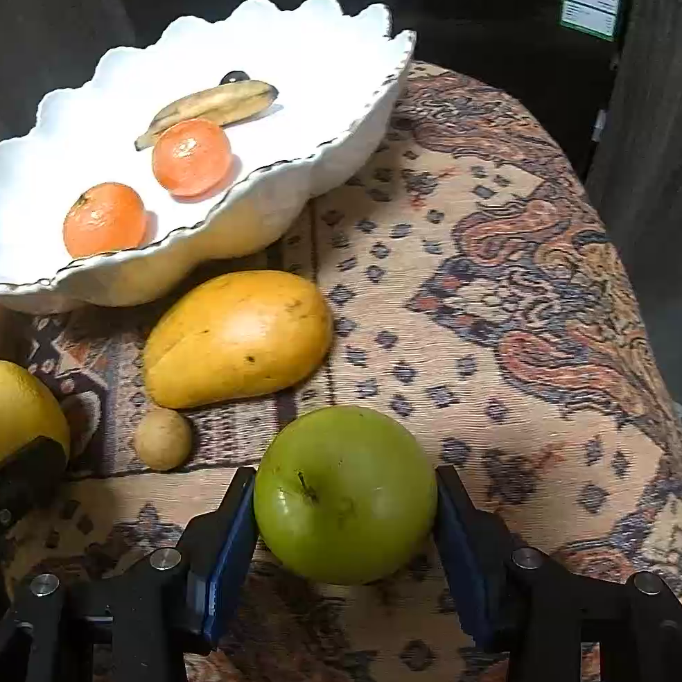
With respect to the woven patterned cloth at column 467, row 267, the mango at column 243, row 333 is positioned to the left in the frame.
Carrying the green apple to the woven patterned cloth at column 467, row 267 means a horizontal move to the right in the frame.
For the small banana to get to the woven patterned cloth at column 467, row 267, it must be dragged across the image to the right.
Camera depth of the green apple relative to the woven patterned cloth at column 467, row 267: closer.
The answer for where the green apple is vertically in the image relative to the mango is down.
